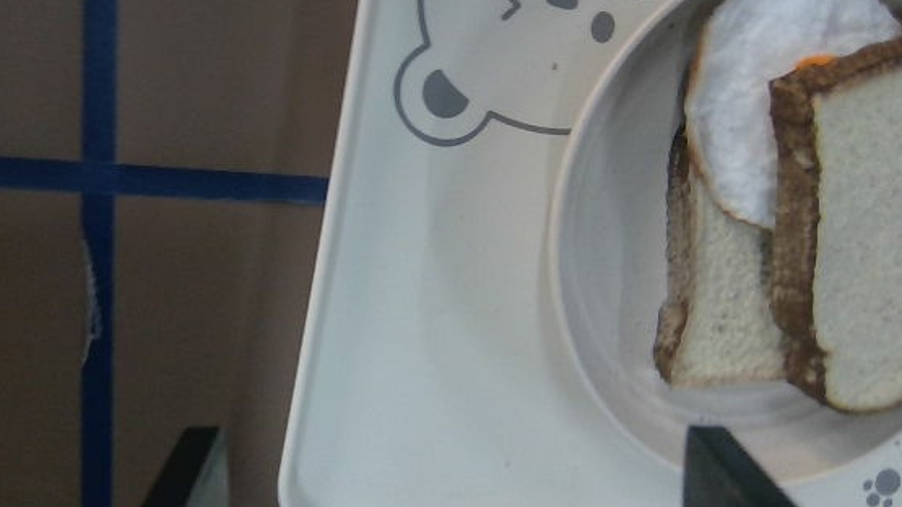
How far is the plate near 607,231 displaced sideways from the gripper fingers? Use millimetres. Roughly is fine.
Right 67 millimetres.
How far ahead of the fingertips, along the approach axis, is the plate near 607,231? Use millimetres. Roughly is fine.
123 millimetres.
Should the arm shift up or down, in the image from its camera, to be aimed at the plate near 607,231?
Up.
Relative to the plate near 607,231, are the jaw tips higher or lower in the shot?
Lower.
